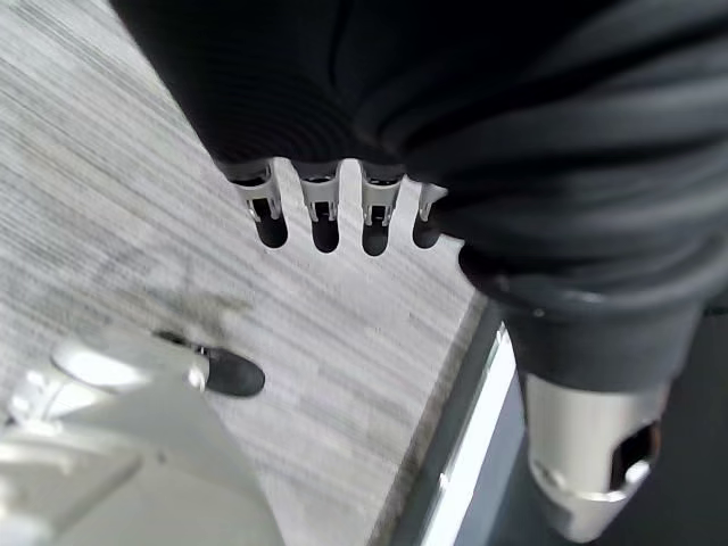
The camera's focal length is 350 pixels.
- Give an estimate of the distance between the spot at [337, 295] and the spot at [174, 288]. I need it in cm. Leave out the unit.
= 26
- Give me the depth of the spot at [263, 382]. I need it in cm. Leave out the unit.
= 58
- Say the depth of the spot at [337, 295]. I need it in cm. Leave out the unit.
= 65
- i need the depth for the spot at [663, 302]
I need it in cm. Leave out the unit.
= 5
